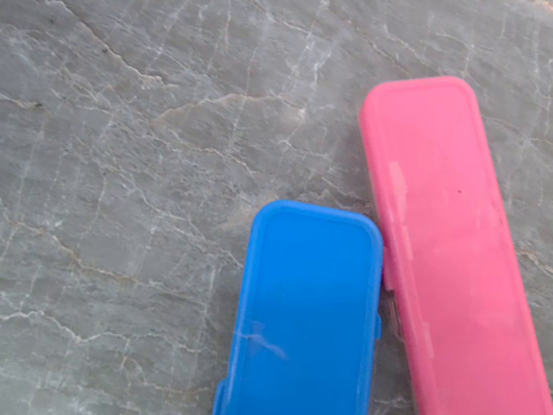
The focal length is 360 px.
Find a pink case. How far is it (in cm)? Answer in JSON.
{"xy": [482, 392], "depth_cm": 12.7}
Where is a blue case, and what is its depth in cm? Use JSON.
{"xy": [284, 366], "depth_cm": 10.8}
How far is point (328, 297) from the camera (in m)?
0.114
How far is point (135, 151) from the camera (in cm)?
14.2
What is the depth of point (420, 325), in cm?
12.9
